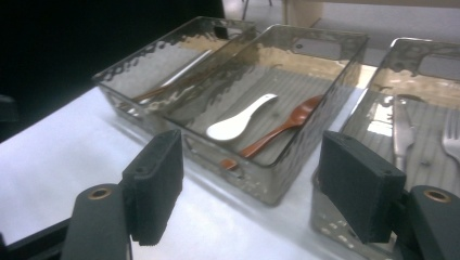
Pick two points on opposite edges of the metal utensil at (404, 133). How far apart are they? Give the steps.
Real span ≈ 2.3 cm
Edges: (393, 133), (413, 133)
Apparent span = 413 - 393 = 20 px
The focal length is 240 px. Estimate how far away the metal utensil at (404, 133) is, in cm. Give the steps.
Distance from the camera = focal length * real span / apparent span = 240 * 2.3 / 20 = 27.6 cm
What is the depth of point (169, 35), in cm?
46.0
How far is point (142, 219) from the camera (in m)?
0.067
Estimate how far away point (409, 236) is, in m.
0.061
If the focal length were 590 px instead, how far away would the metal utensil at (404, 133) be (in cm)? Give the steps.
Distance from the camera = focal length * real span / apparent span = 590 * 2.3 / 20 = 67.8 cm
